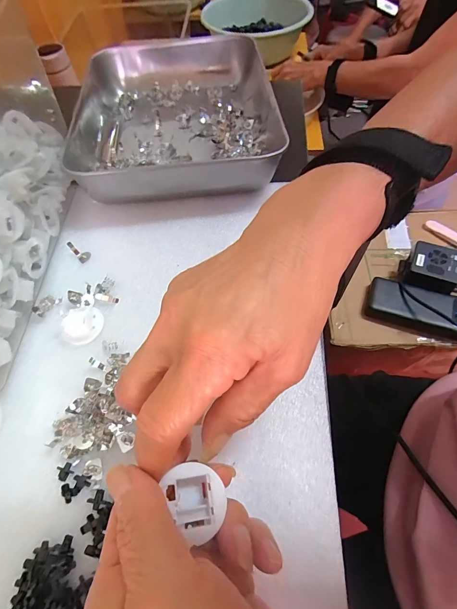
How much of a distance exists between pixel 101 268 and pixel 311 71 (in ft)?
2.522

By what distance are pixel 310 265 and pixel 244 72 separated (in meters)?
0.407

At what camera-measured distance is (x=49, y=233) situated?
270 mm

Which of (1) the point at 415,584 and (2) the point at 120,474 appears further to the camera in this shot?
(1) the point at 415,584

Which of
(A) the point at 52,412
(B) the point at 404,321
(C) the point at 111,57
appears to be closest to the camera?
(A) the point at 52,412

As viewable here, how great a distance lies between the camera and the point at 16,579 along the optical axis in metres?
0.163

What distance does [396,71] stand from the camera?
64.4 centimetres

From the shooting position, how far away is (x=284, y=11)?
1.010 m

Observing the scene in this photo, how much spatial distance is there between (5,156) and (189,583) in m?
0.316

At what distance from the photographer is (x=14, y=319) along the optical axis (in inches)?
9.27

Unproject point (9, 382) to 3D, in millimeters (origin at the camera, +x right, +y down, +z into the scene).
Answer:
(-158, 57, 221)

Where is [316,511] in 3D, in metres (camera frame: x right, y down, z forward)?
(0.051, 0.120, 0.175)

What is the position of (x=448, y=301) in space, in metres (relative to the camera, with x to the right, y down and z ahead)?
(0.367, -0.003, 0.526)

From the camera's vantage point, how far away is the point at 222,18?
0.985 metres

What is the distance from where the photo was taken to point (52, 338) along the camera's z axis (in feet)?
0.788

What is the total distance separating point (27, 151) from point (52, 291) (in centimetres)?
12.0

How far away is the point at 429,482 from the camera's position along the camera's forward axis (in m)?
0.259

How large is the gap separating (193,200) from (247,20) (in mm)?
1063

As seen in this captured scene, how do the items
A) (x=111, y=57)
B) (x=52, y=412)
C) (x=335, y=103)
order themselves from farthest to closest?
1. (x=335, y=103)
2. (x=111, y=57)
3. (x=52, y=412)

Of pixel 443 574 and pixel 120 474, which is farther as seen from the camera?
pixel 443 574

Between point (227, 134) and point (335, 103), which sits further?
point (335, 103)

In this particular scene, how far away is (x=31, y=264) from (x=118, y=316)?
8.0 centimetres

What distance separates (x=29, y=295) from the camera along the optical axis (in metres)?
0.246
